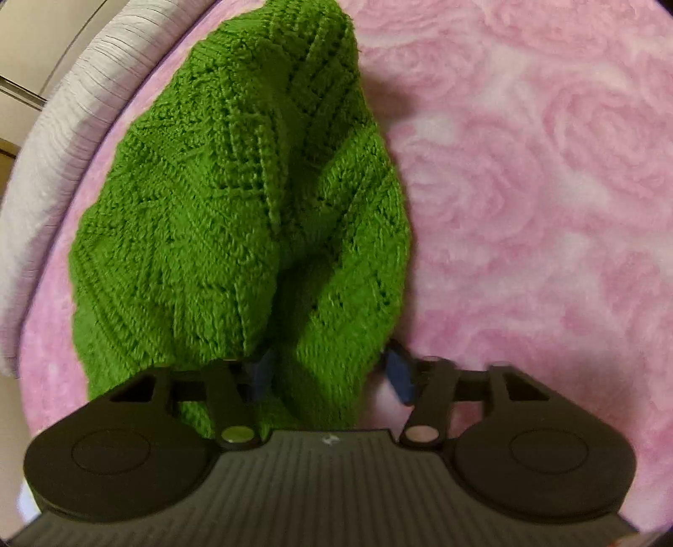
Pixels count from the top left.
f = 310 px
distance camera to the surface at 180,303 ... 0.123 metres
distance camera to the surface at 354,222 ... 0.149 metres
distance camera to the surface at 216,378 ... 0.086 metres
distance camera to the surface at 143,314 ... 0.122 metres
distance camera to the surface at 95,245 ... 0.141 metres
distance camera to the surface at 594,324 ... 0.102 metres
